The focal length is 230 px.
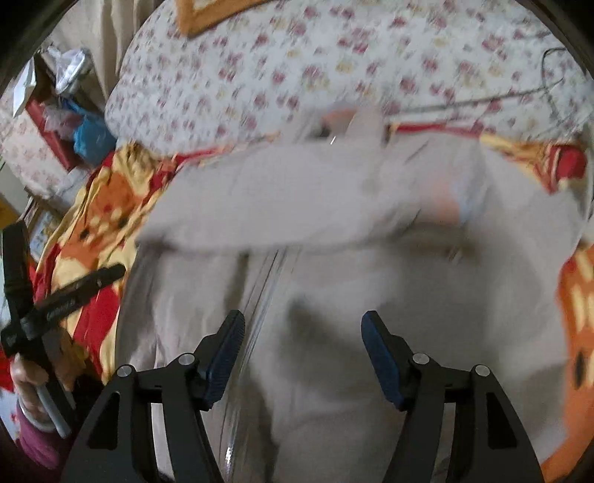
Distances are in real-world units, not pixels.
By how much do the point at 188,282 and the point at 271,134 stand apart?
12.41 inches

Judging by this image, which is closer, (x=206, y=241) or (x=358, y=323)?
(x=358, y=323)

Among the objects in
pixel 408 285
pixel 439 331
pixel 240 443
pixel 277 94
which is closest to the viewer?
pixel 240 443

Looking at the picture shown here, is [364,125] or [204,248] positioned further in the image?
[364,125]

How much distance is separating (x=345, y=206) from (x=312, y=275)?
77 millimetres

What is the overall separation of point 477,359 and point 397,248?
0.342ft

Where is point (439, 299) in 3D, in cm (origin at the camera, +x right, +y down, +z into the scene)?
(9.4, 3.1, 13.4)

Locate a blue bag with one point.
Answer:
(89, 134)

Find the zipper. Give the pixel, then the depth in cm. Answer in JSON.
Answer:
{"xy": [260, 290], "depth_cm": 17.6}

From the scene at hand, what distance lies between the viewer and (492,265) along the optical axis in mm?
129

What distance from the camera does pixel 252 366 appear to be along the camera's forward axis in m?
0.140

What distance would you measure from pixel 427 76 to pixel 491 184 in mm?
224

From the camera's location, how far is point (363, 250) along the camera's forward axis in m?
0.177

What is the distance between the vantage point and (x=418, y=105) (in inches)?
10.24

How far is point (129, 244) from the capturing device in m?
0.323

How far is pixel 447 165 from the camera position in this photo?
0.192 m

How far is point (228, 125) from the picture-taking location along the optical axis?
0.398 meters

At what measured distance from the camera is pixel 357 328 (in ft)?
0.465

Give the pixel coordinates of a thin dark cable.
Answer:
(512, 94)

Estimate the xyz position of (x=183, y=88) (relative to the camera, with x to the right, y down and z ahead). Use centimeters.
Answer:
(-28.8, -40.6, 39.4)
